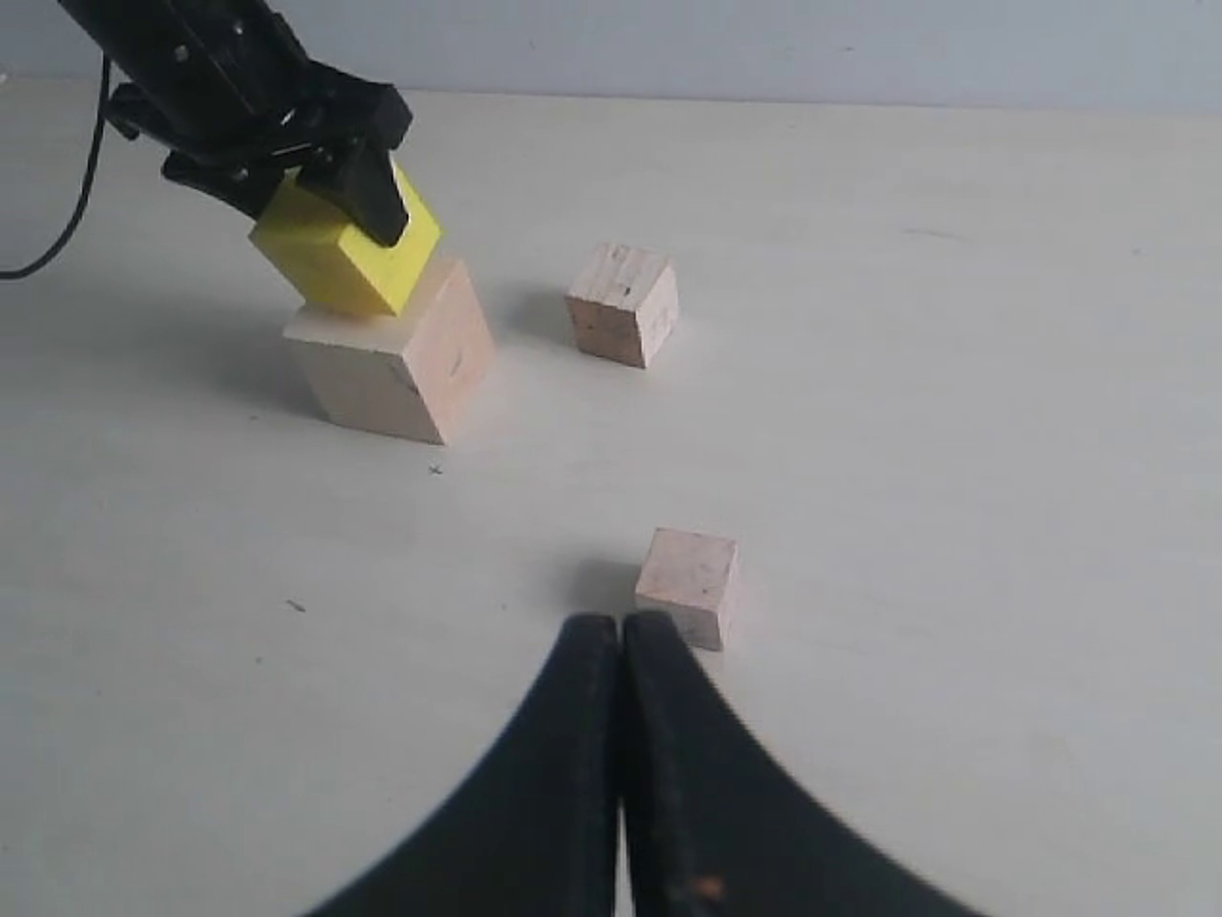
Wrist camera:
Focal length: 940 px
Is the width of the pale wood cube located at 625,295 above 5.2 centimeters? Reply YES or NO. YES
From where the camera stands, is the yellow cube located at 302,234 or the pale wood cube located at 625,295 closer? the yellow cube
